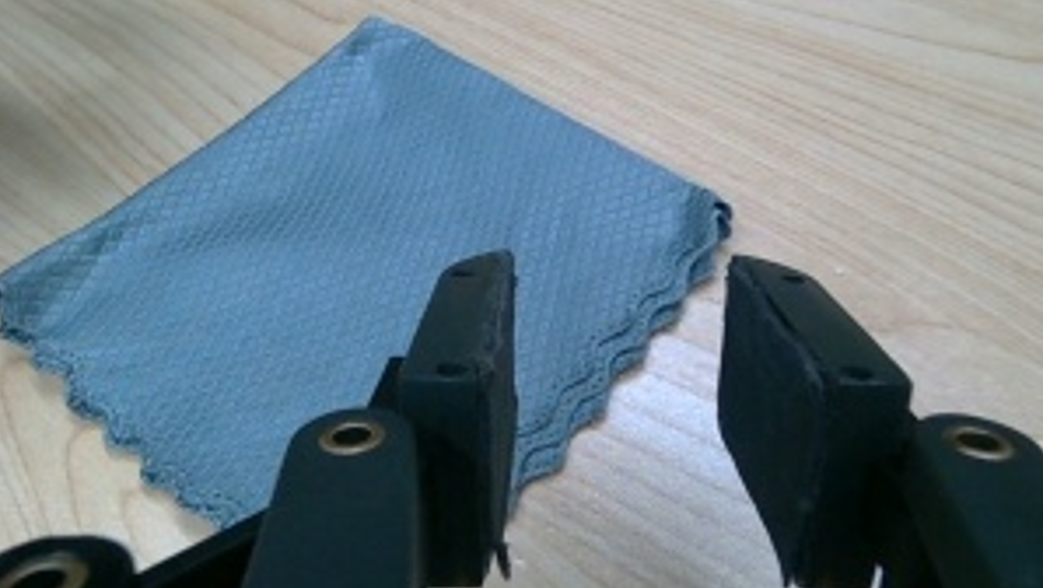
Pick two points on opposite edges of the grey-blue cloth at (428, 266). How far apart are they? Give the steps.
True size ≈ 12.4 cm
Edge pixels: (146, 463), (609, 142)
Size in pixels = √((609 − 146)² + (463 − 142)²) = 563 px
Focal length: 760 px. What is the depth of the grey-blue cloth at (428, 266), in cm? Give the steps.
Depth = focal length × true size ÷ size in pixels = 760 × 12.4 ÷ 563 = 16.7 cm
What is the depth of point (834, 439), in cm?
6.7
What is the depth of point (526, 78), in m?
0.213
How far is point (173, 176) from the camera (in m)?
0.193
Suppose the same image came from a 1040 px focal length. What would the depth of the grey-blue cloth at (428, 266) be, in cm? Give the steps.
Depth = focal length × true size ÷ size in pixels = 1040 × 12.4 ÷ 563 = 22.9 cm
